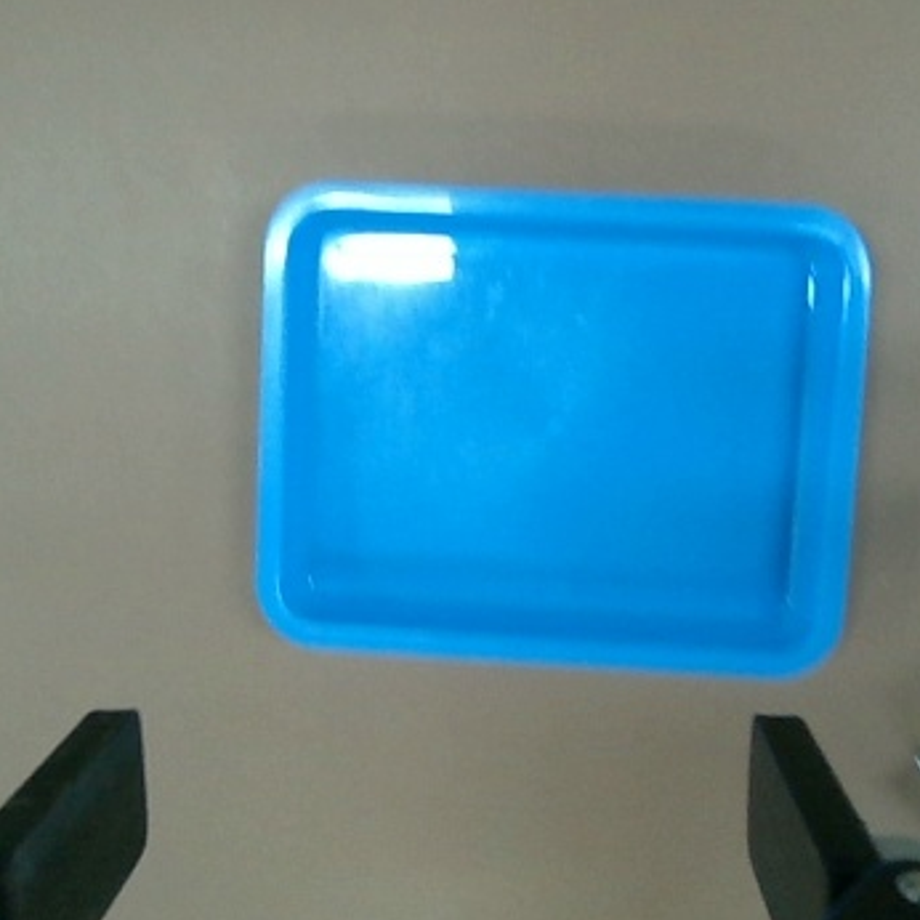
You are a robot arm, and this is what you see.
**Robot, how far forward along the tool axis is the blue tray at pixel x=559, y=418 from your fingertips?
a) 1294 mm
b) 2225 mm
c) 438 mm
d) 753 mm**
c

**How far left or right should I steer the arm to line up with the blue tray at pixel x=559, y=418?
a) left 38 mm
b) right 38 mm**
b

**Vertically, in the gripper's view, how far is the blue tray at pixel x=559, y=418 from the jaws' center line in millimeters?**
up 4 mm

